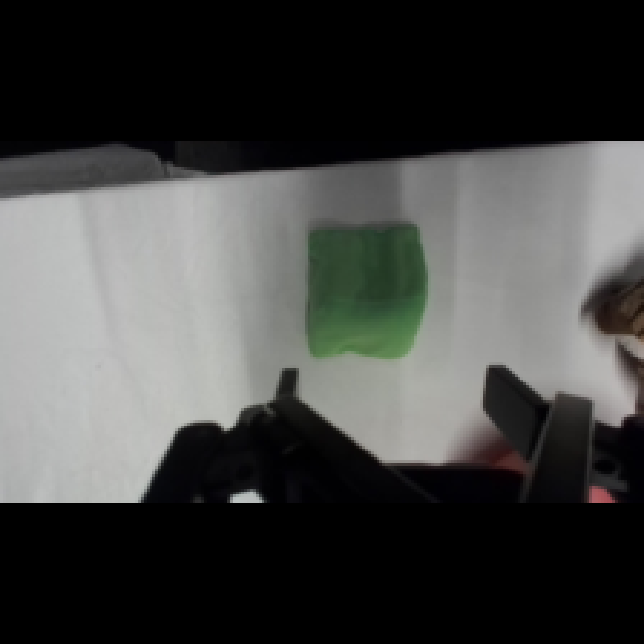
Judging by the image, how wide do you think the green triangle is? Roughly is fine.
77 mm
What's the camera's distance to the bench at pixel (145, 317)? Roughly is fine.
272 mm
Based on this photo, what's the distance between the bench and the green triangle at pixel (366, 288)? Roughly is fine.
174 mm
